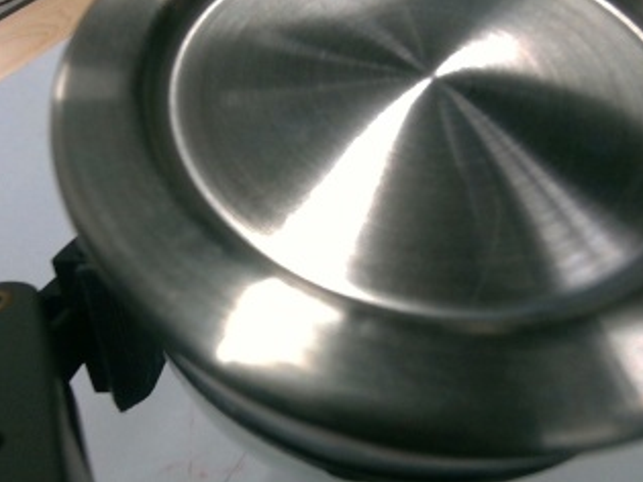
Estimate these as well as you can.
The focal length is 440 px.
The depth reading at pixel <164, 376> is 214 mm.
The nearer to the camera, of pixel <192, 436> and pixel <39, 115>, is pixel <192, 436>.
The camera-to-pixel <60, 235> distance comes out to 257 mm.
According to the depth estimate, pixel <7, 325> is 69 mm from the camera.
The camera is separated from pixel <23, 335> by 68 mm.
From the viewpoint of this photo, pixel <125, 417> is 205 mm away.
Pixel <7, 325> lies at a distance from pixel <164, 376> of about 155 mm.
